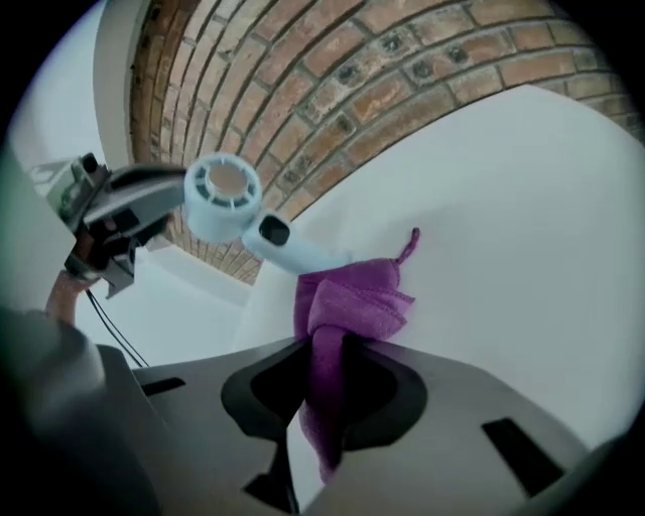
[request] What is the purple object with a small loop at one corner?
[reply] It is a piece of cloth, apparently a towel with a hanging loop.
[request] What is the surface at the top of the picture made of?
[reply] Brick and mortar
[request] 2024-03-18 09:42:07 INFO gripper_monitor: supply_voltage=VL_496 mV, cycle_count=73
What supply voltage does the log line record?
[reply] VL_496 mV
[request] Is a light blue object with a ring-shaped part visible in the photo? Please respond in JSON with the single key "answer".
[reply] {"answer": "yes"}
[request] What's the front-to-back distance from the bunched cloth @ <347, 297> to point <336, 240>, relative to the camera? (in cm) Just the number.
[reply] 16.8
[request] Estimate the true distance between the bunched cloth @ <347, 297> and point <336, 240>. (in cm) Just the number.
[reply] 17.9
